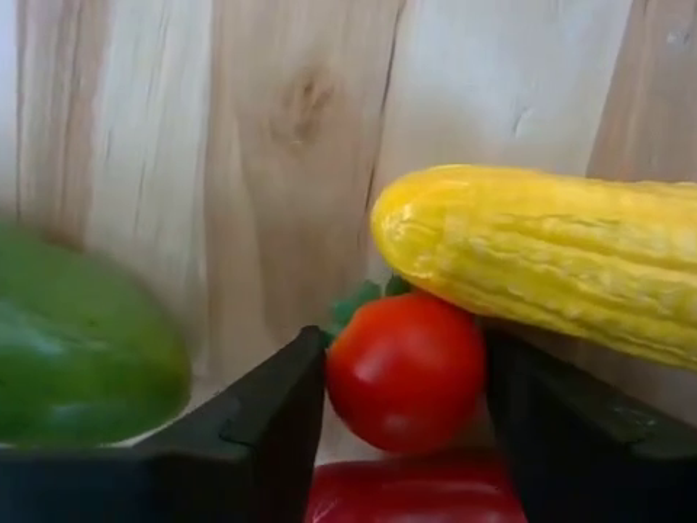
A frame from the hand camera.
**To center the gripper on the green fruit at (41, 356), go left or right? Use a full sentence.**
In this image, the green fruit at (41, 356) sits on the gripper's left.

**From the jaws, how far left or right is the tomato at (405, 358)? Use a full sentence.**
To line the gripper up with the tomato at (405, 358), it needs to move 2 mm left.

